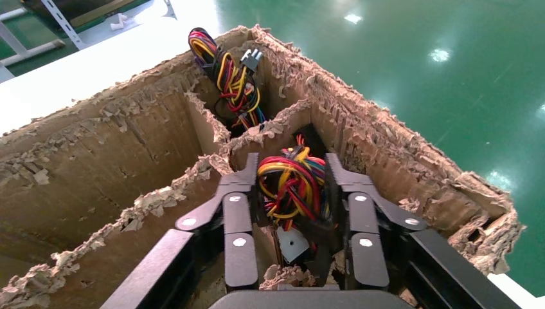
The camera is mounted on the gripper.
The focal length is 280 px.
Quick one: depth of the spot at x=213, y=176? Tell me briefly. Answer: Somewhere near 8.4in.
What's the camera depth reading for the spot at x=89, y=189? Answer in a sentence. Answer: It's roughly 10.3in from the lens.
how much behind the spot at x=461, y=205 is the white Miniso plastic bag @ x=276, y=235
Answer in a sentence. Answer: I don't see any white Miniso plastic bag in this image.
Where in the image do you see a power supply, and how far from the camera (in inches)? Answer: x=292, y=243, 7.6in
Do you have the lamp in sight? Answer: no
